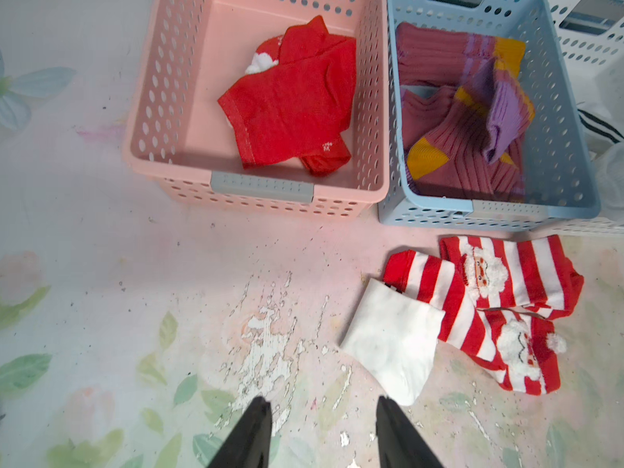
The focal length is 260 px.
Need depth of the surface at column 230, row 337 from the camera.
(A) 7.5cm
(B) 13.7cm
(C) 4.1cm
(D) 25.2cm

(D)

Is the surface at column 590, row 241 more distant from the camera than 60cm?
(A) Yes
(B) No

(B)

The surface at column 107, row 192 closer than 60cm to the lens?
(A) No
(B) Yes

(B)

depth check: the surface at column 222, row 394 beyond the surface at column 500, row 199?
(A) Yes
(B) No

(B)

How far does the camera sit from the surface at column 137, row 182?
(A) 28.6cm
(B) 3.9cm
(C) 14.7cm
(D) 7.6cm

(A)

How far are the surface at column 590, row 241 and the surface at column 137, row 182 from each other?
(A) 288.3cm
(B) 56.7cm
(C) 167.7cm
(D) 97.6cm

(B)

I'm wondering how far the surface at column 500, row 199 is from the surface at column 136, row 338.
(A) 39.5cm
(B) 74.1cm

(A)

